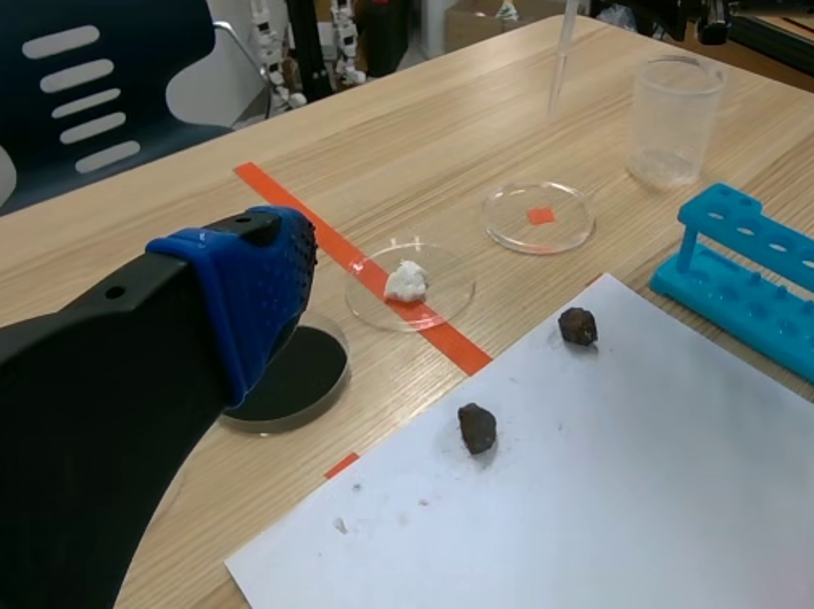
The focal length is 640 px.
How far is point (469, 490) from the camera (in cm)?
33.2
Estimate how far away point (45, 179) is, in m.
1.004
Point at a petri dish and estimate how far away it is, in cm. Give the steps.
Pixel: (537, 218)
Opposite edges: (484, 218), (593, 218)
Size in the image = 593 − 484 = 109 px
True size ≈ 9.0 cm
Distance = focal length × true size / size in the image = 640 × 9.0 / 109 = 52.8 cm
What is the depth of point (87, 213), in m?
0.513
